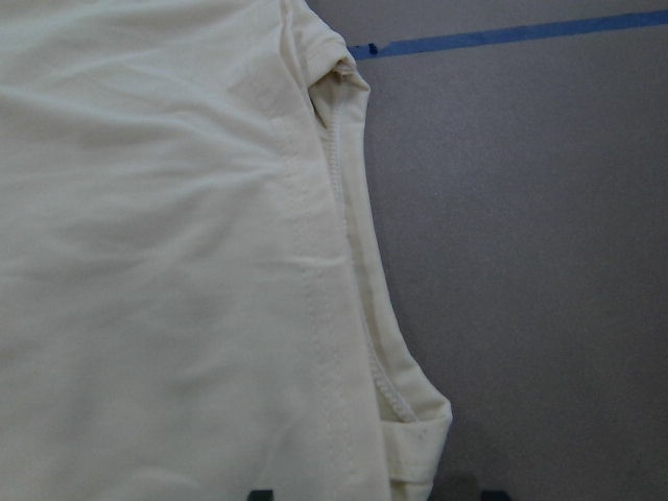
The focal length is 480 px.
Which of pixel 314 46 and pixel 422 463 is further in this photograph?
pixel 314 46

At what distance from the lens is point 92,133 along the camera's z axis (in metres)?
0.22

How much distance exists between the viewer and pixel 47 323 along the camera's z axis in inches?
7.20

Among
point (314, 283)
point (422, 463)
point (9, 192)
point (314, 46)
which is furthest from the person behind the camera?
point (314, 46)

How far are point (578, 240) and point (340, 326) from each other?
0.339ft

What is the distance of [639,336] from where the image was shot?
17.7 centimetres

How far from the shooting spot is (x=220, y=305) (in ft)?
0.60

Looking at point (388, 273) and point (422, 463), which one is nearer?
point (422, 463)

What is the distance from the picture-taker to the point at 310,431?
0.16 metres

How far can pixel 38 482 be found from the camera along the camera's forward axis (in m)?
0.16

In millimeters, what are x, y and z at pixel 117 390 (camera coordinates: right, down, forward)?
(-77, 51, 172)

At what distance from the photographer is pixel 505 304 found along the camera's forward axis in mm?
185

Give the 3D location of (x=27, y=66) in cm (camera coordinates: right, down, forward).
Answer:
(-15.1, -9.0, 23.6)

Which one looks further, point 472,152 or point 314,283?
point 472,152

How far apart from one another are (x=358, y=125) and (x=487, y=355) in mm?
117

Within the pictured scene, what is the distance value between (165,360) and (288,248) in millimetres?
62

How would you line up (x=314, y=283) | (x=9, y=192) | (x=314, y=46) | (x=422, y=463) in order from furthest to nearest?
(x=314, y=46)
(x=9, y=192)
(x=314, y=283)
(x=422, y=463)

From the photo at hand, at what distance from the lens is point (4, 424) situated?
0.17m

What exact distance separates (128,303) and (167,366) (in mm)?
31

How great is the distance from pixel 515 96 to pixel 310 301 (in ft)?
0.47

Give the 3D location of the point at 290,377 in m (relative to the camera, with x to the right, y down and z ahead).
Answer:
(-0.016, 0.046, 0.172)

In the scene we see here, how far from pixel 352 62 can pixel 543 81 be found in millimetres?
94

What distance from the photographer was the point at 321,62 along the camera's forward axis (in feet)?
0.75
